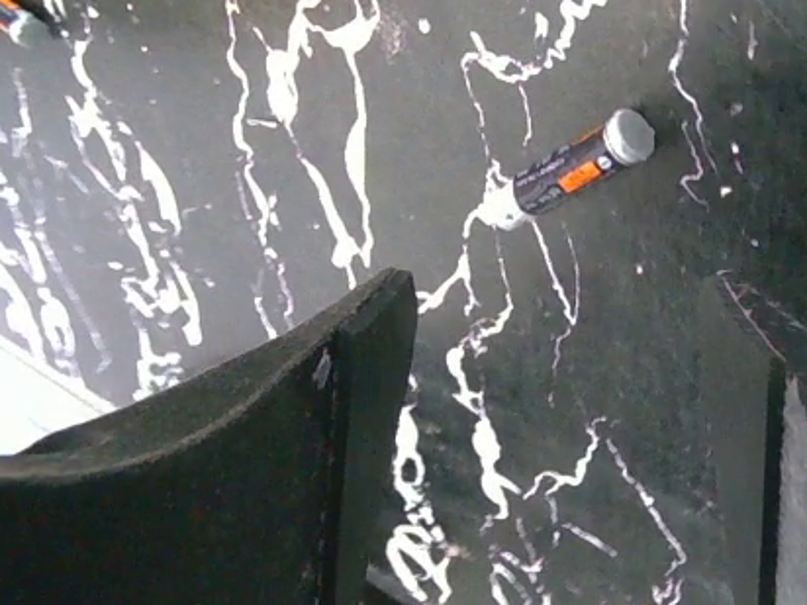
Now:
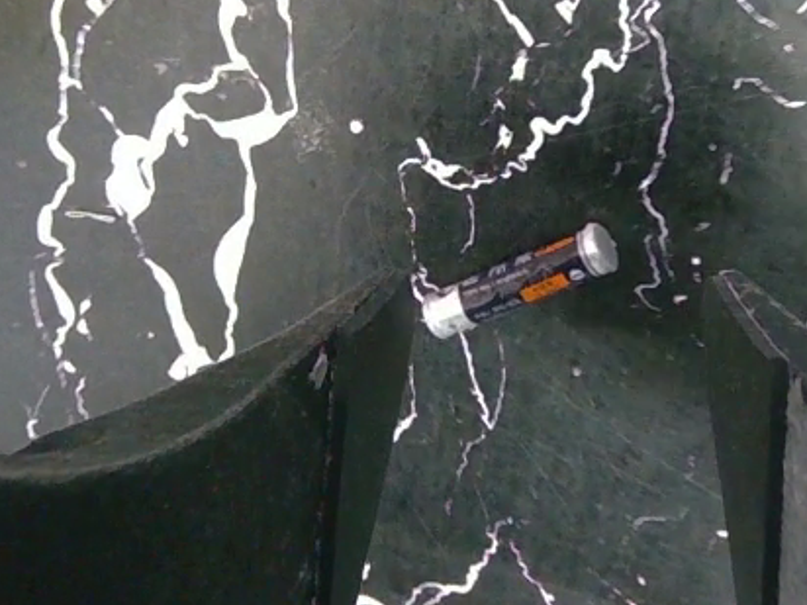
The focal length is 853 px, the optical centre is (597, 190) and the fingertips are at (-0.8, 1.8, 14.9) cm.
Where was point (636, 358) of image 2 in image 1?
[691, 256]
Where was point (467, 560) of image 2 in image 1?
[574, 454]
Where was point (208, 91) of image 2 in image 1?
[317, 4]
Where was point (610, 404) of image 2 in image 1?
[674, 304]
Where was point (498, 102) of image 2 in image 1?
out of view
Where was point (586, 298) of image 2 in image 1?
[636, 189]
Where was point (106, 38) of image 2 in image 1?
out of view
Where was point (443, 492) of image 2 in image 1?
[545, 384]
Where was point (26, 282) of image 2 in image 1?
[235, 181]
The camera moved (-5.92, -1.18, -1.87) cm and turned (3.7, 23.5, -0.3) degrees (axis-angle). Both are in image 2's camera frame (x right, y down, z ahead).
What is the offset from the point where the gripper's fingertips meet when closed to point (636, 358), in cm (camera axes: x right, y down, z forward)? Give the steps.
Match in image 1: (691, 256)
Lens distortion: small
Corrected for the turn = (691, 256) rotated by (-3.7, -23.5, 0.3) degrees = (331, 316)
Parallax in x = 331 - 636 = -305 px
Pixels from centre = 331 - 597 = -266 px
Depth = (focal length * move right - pixels from centre * move ahead) / parallax = (853 * (-5.92) - (-266) * (-1.87)) / (-305) = (-5049.76 - 497.42) / (-305) = -5547.18 / (-305) = 18.2 cm
Right of the camera = (x - centre x) * depth / focal length = (636 - 597) * 18.2 / 853 = 0.8 cm
Down from the camera = (y - centre y) * depth / focal length = (358 - 190) * 18.2 / 853 = 3.6 cm
Offset = (right, down, depth) - fingertips = (0.8, 3.6, 18.2) - (-0.8, 1.8, 14.9) = (1.6, 1.8, 3.3) cm
Between the fingers? no
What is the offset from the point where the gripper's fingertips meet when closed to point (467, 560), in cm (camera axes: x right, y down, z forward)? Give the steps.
Match in image 1: (574, 454)
Lens distortion: small
Corrected for the turn = (574, 454) rotated by (-3.7, -23.5, 0.3) degrees = (191, 547)
Parallax in x = 191 - 467 = -276 px
Pixels from centre = 191 - 597 = -406 px
Depth = (focal length * move right - pixels from centre * move ahead) / parallax = (853 * (-5.92) - (-406) * (-1.87)) / (-276) = (-5049.76 - 759.22) / (-276) = -5808.98 / (-276) = 21.0 cm
Right of the camera = (x - centre x) * depth / focal length = (467 - 597) * 21.0 / 853 = -3.2 cm
Down from the camera = (y - centre y) * depth / focal length = (560 - 190) * 21.0 / 853 = 9.1 cm
Offset = (right, down, depth) - fingertips = (-3.2, 9.1, 21.0) - (-0.8, 1.8, 14.9) = (-2.4, 7.3, 6.1) cm
Between the fingers? no
